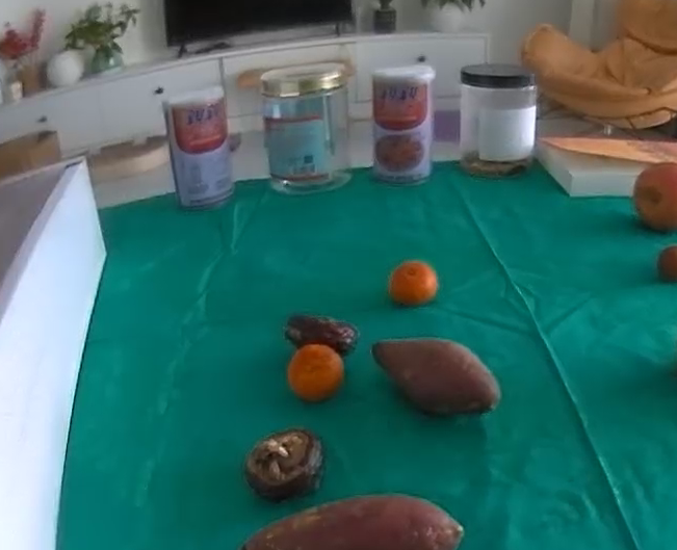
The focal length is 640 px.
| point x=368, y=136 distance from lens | 0.684 m |
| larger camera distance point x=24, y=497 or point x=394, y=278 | point x=394, y=278 |
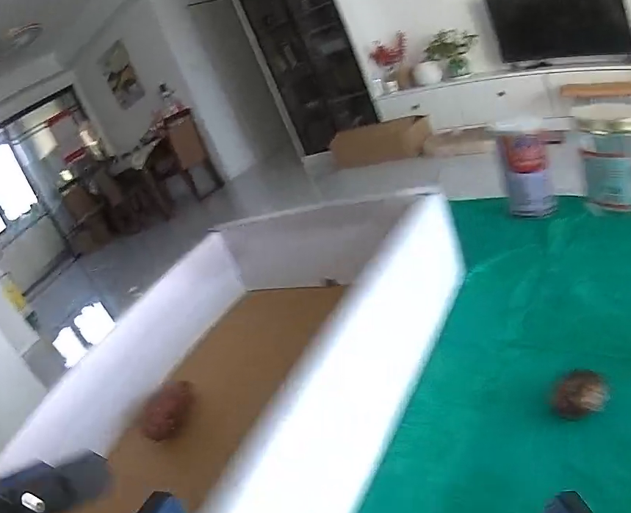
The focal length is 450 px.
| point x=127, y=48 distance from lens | 4.051 m |
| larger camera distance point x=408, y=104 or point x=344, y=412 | point x=408, y=104 |
